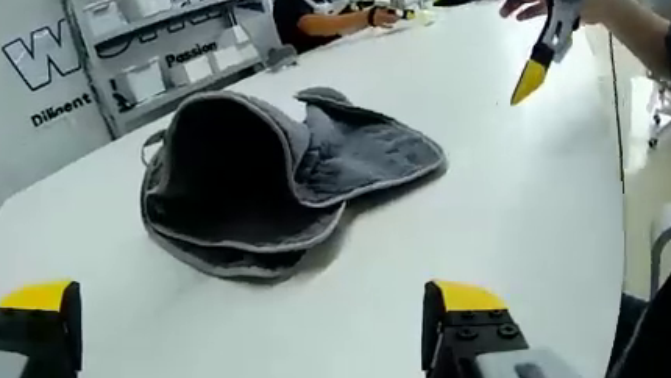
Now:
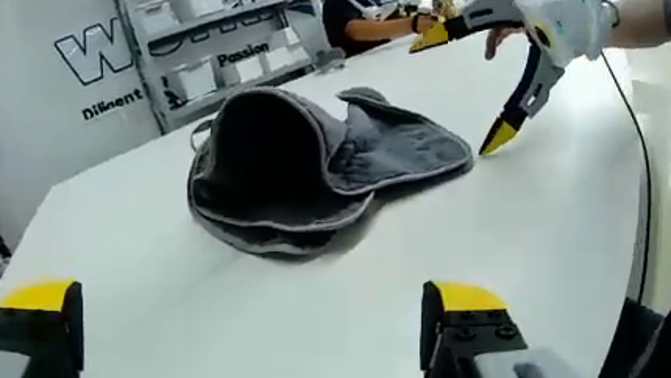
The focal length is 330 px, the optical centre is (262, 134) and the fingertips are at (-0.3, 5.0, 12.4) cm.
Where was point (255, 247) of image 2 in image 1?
[219, 269]
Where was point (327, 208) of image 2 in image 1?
[296, 223]
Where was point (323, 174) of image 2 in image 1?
[290, 185]
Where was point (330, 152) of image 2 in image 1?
[295, 160]
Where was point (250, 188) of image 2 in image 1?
[210, 203]
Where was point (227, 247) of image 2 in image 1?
[189, 268]
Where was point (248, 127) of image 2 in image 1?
[205, 136]
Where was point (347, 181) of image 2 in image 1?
[314, 192]
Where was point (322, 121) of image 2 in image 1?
[285, 126]
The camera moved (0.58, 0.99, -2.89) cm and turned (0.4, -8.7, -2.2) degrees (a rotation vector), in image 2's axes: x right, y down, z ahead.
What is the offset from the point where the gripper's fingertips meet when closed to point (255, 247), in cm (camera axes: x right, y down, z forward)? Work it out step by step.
In image 1: (219, 269)
Lens distortion: too large to triangulate
Depth by eye ≈ 28.7 cm
Right of the camera ≈ -0.7 cm
Down from the camera ≈ 10.3 cm
Offset = (right, down, depth) - fingertips = (-0.7, 10.3, 28.7) - (-0.3, 5.0, 12.4) = (-0.4, 5.3, 16.3) cm
Is that point where the fingertips would close? no
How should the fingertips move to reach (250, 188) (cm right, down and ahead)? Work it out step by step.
In image 1: (210, 203)
Lens distortion: too large to triangulate
Depth by eye ≈ 35.9 cm
Right of the camera = (x - centre x) · depth / focal length = (250 - 262) · 35.9 / 330 = -1.3 cm
Down from the camera = (y - centre y) · depth / focal length = (188 - 134) · 35.9 / 330 = 5.9 cm
Offset = (right, down, depth) - fingertips = (-1.3, 5.9, 35.9) - (-0.3, 5.0, 12.4) = (-1.0, 0.9, 23.5) cm
Is that point where the fingertips would close? no
